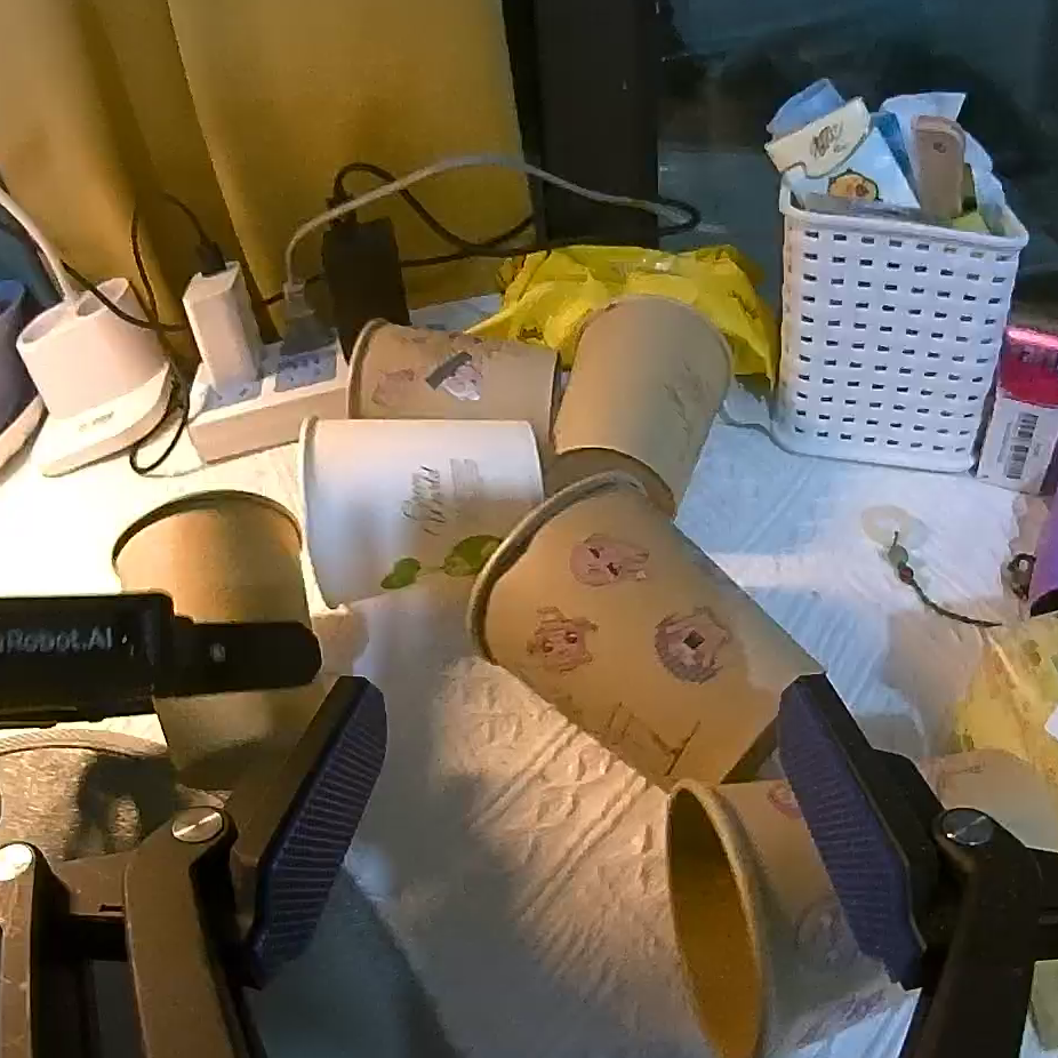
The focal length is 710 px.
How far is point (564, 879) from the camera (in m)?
0.181
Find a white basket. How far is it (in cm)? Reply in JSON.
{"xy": [891, 310], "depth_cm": 25.7}
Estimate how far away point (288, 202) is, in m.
0.341
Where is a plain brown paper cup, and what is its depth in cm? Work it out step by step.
Position in the image: (650, 367)
Endpoints: (568, 379), (712, 422)
Apparent span = sqrt((712 - 568)**2 + (422 - 379)**2) = 150 px
Real span ~ 6.1 cm
Depth = focal length * real span / apparent span = 710 * 6.1 / 150 = 28.9 cm
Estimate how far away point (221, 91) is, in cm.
29.1
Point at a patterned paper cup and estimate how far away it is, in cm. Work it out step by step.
Position in the image: (593, 604)
Endpoints: (577, 723), (704, 554)
Apparent span = sqrt((704 - 577)**2 + (723 - 554)**2) = 211 px
Real span ~ 5.7 cm
Depth = focal length * real span / apparent span = 710 * 5.7 / 211 = 19.2 cm
